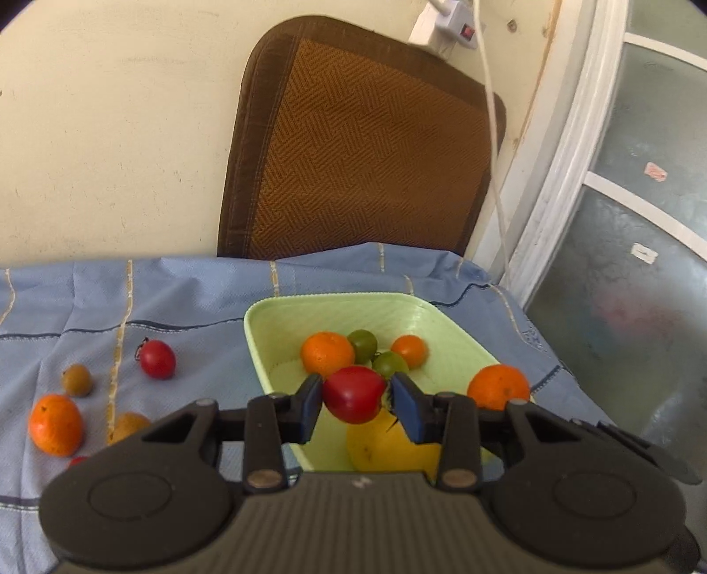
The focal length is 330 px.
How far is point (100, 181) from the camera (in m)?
0.233
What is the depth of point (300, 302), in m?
0.253
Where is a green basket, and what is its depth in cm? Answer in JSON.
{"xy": [274, 309], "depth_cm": 23.9}
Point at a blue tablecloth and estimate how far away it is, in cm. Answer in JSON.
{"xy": [185, 304], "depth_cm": 28.2}
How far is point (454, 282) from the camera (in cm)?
45.3
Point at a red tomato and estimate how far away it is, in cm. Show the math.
Location: (354, 394)
Endpoints: (344, 422), (360, 365)
Size in the image = √((360 - 344)² + (422 - 365)²) = 59 px
True size ≈ 2.8 cm
Depth = focal length · true size / size in the image = 330 · 2.8 / 59 = 15.7 cm
